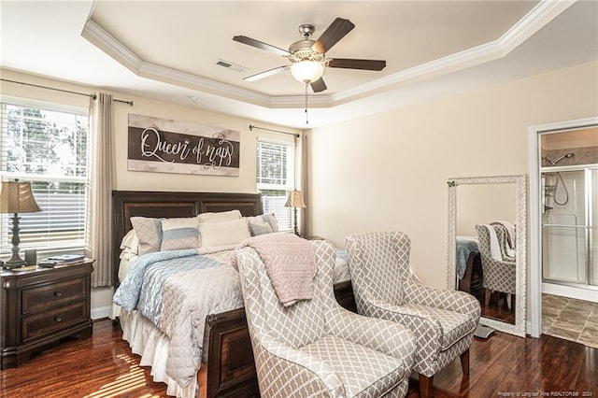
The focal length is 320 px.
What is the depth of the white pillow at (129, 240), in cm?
355.5
